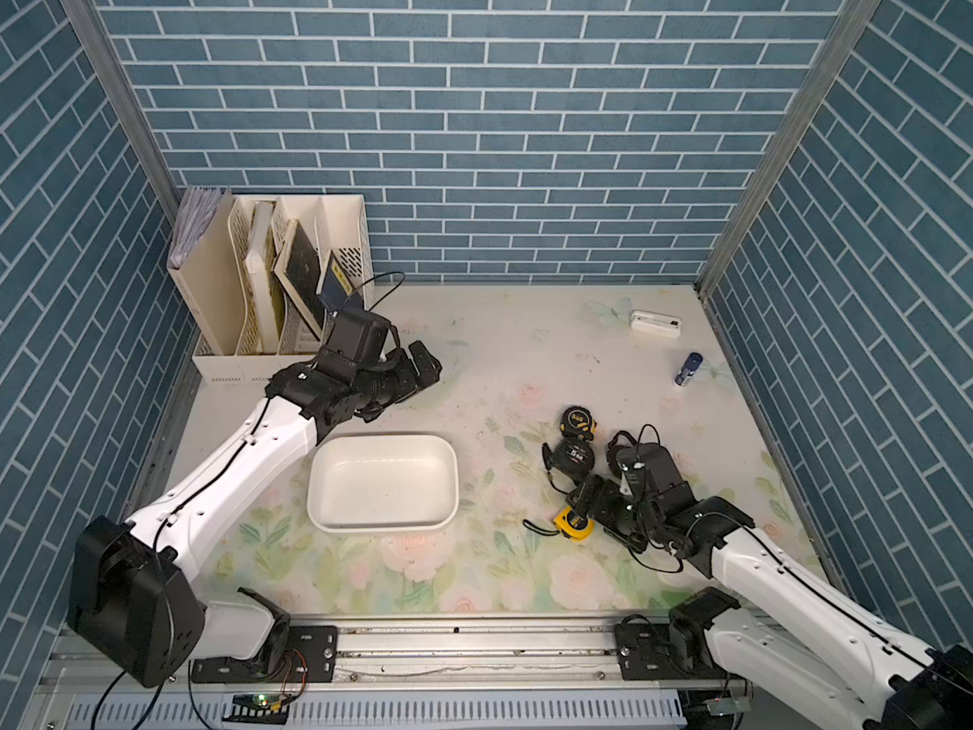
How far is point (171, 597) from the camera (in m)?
0.400
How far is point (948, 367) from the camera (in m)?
0.679
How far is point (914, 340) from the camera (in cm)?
72.6
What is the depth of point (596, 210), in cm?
111.0
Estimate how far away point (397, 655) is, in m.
0.767
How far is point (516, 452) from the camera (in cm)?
96.4
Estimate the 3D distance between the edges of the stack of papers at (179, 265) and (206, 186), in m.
0.202
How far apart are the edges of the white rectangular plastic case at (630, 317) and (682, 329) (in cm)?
11.6
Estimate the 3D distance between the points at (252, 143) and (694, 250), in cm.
98.7
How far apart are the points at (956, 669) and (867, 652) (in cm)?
5.7
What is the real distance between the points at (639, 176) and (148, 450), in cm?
111.8
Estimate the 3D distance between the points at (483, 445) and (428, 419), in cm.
11.8
